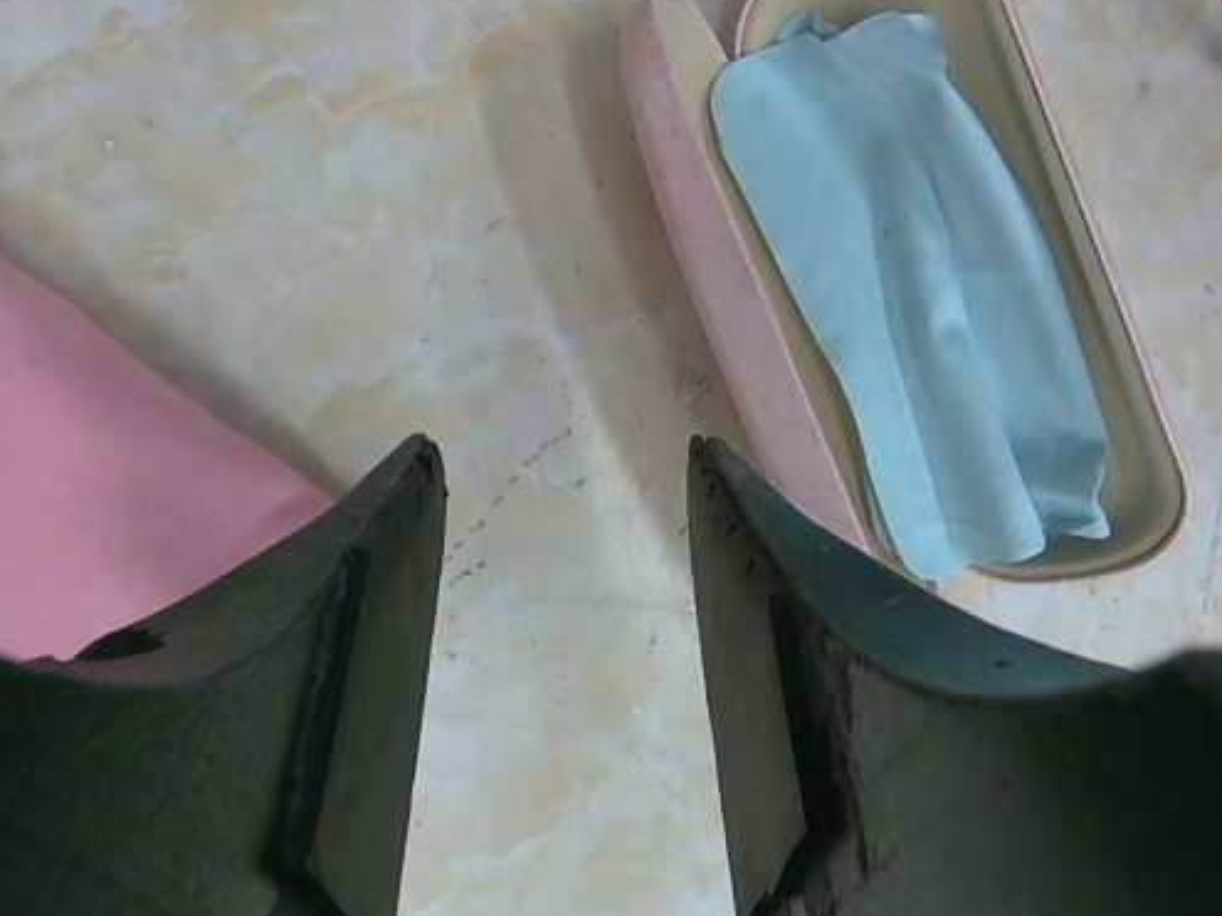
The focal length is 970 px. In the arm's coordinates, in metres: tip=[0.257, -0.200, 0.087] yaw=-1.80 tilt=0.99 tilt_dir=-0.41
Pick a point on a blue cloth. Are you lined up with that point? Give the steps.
Blue cloth: pixel (897, 220)
Going straight down, the gripper lands at: (488, 453)
Error right in the image ≈ 0.094 m
Error up in the image ≈ 0.055 m
Image right, in the arm's axes = (cos(yaw), sin(yaw)) = (cos(-1.80), sin(-1.80)) = (-0.227, -0.974)
Image up, in the arm's axes = (-sin(yaw), cos(yaw)) = (0.974, -0.227)
Move = error right * image right + error up * image up = 0.094 * (-0.227, -0.974) + 0.055 * (0.974, -0.227) = (0.032, -0.104) m
Goal = tip + move = (0.257, -0.200) + (0.032, -0.104) = (0.289, -0.304) m
Distance to move = sqrt(0.032^2 + (-0.104)^2) = 0.109 m
Lined up (within 0.02 m)? 0.109 >= 0.02, so no
